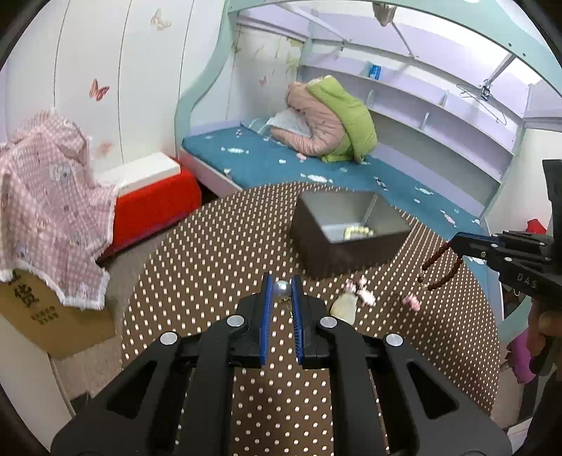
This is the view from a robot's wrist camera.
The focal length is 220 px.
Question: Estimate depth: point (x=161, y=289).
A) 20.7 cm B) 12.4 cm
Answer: A) 20.7 cm

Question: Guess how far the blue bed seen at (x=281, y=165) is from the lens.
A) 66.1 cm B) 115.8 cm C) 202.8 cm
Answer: B) 115.8 cm

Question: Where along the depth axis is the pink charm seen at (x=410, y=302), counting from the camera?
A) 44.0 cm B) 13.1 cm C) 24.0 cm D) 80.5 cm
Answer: C) 24.0 cm

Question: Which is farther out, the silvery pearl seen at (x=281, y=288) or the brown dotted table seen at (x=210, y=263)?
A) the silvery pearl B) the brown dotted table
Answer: B) the brown dotted table

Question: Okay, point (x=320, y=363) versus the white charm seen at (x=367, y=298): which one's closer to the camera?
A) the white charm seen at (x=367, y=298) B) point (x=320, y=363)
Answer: B) point (x=320, y=363)

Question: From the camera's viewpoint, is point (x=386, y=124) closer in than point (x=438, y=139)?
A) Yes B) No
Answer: B) No

